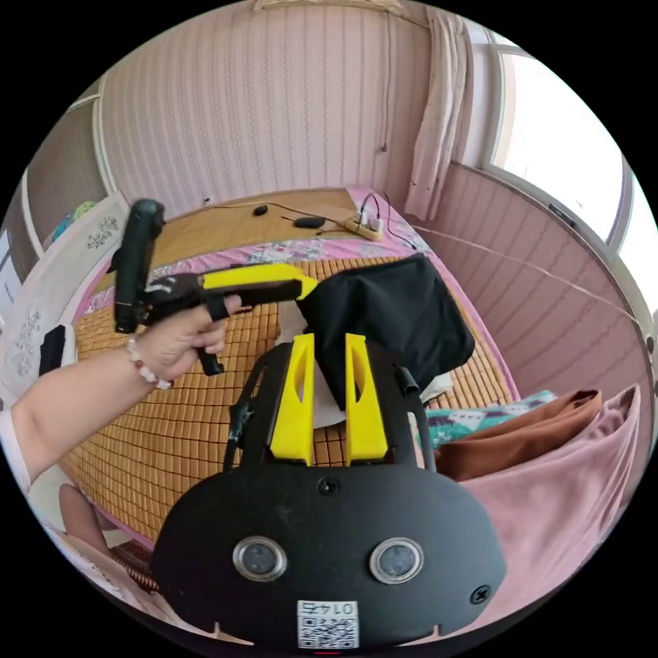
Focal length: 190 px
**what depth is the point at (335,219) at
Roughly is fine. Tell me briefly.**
The point at (335,219) is at a depth of 96 centimetres.

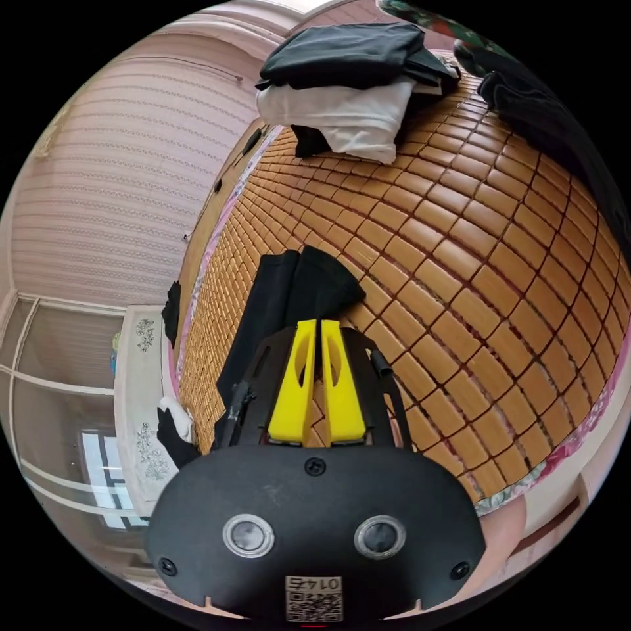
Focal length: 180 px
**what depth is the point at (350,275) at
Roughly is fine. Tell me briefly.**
The point at (350,275) is at a depth of 20 centimetres.

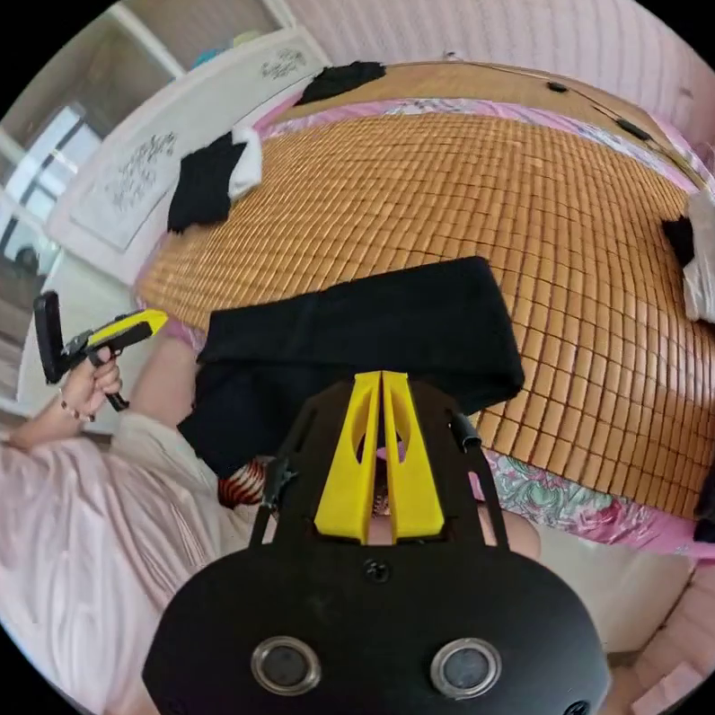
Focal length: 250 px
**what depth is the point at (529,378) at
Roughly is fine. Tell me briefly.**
The point at (529,378) is at a depth of 29 centimetres.

